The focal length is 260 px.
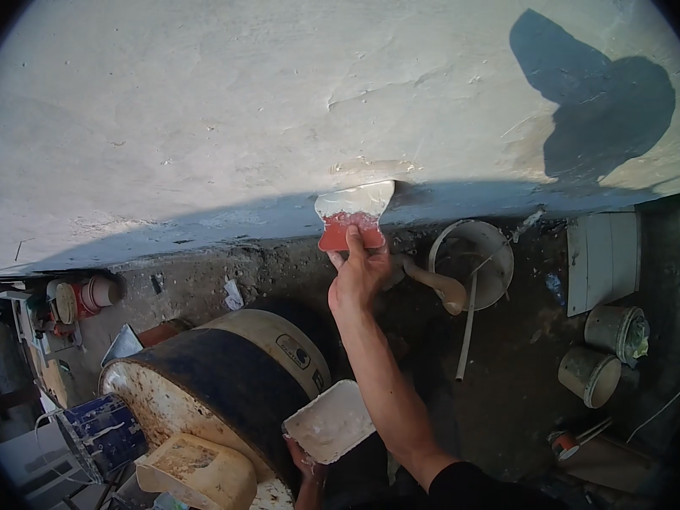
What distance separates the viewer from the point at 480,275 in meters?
0.94

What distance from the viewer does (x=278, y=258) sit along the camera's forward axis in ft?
4.07

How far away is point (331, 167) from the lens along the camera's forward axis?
0.30m

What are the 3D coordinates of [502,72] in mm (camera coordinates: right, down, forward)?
(107, -121, 114)

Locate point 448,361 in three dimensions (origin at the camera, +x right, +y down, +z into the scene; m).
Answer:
(0.504, 0.495, 1.070)

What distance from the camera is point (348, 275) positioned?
314mm

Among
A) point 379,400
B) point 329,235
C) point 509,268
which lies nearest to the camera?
point 379,400

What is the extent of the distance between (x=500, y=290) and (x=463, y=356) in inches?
14.58

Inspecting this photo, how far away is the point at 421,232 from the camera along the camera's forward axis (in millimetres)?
1179

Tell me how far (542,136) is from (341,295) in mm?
310

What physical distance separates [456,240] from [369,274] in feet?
3.15

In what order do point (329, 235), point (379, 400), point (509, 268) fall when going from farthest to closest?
point (509, 268)
point (329, 235)
point (379, 400)

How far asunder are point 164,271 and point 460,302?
156.6cm

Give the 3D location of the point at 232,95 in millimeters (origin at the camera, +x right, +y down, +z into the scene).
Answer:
(-67, -100, 131)

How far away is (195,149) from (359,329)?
267 millimetres

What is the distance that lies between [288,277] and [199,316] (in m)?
0.60

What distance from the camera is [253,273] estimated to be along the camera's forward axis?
4.103ft

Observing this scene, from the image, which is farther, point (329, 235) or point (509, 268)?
point (509, 268)

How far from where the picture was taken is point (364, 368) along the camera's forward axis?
1.033 ft

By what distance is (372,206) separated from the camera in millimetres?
367

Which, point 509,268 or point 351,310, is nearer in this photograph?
point 351,310

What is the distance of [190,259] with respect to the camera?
1209 mm
